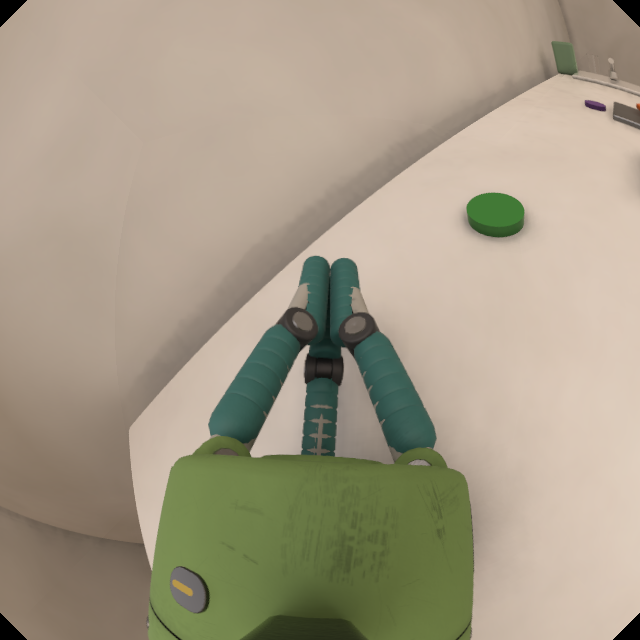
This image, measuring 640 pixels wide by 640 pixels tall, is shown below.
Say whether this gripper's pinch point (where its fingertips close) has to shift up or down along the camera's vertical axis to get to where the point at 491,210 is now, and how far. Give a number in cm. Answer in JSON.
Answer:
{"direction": "up", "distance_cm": 6.6}

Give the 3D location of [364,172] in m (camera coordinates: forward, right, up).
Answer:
(0.302, 0.058, 0.193)

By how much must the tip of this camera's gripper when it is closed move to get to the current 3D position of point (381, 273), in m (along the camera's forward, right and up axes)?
(0.060, 0.041, 0.017)

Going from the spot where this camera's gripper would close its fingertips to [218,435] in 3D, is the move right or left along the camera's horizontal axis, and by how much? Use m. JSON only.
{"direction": "left", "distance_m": 0.030}

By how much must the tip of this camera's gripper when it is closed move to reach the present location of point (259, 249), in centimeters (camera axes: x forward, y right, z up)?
(16.0, -7.4, 6.4)

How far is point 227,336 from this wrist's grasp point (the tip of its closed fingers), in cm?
14.6

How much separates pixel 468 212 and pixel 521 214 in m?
0.043

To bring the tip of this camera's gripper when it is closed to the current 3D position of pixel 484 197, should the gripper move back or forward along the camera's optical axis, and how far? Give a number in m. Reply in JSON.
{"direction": "forward", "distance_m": 0.038}

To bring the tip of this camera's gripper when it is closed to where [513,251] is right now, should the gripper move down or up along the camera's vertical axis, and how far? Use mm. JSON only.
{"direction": "up", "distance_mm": 30}

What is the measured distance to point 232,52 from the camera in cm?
15.0

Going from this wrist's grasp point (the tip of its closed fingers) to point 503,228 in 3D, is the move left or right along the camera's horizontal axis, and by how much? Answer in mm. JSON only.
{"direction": "right", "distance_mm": 125}

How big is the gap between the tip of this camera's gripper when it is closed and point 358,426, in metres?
0.077

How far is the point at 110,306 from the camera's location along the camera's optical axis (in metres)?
0.222

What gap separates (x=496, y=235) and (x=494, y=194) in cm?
4.5

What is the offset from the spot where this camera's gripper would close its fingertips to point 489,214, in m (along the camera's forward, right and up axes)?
(0.027, 0.122, 0.061)

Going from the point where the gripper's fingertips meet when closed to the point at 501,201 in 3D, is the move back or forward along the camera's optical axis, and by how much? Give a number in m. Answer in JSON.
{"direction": "forward", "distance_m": 0.027}

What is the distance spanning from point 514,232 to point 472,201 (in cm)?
4.5

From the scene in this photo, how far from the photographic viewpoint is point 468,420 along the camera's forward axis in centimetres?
10.6

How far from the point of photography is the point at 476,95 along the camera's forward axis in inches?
12.10

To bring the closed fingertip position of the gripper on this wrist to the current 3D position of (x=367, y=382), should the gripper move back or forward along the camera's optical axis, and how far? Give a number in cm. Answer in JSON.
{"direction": "back", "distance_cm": 5.1}
